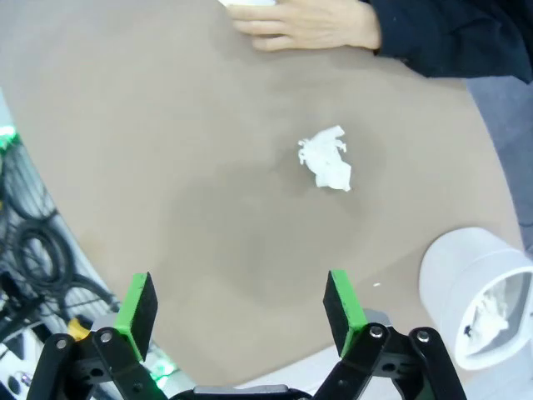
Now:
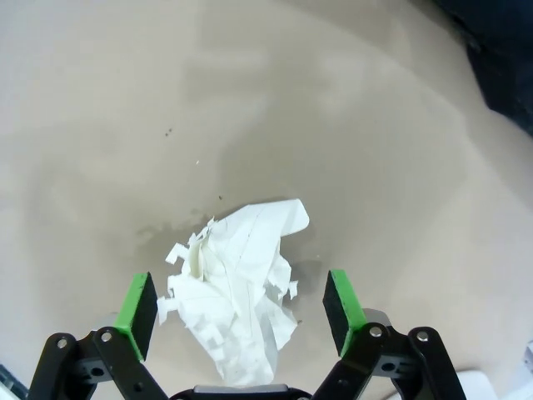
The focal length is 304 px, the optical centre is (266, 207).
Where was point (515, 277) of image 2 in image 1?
[462, 152]
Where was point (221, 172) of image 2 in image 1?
[307, 122]
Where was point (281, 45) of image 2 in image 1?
[318, 74]
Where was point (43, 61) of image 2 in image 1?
[222, 90]
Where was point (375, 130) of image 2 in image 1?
[358, 95]
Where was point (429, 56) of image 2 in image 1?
[369, 64]
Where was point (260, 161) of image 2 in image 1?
[320, 115]
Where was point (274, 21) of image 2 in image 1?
[314, 66]
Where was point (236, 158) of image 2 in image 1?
[312, 116]
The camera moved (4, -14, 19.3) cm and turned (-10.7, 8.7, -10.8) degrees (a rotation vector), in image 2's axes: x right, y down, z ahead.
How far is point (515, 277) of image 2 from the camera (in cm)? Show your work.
Match in image 1: (462, 152)
Lens distortion: too large to triangulate
Estimated depth: about 15.7 cm
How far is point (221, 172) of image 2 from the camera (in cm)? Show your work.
Match in image 1: (307, 122)
Lens distortion: small
Corrected for the turn = (307, 122) rotated by (10.7, -8.7, 10.8) degrees = (284, 64)
Disparity in y = 64 - 172 = -108 px
Pixels from centre = 64 - 207 = -143 px
Depth = (focal length * move down - pixels from centre * move ahead) / disparity = (304 * (-14) - (-143) * 19.3) / (-108) = (-4256 - (-2759.9)) / (-108) = -1496.1 / (-108) = 13.9 cm
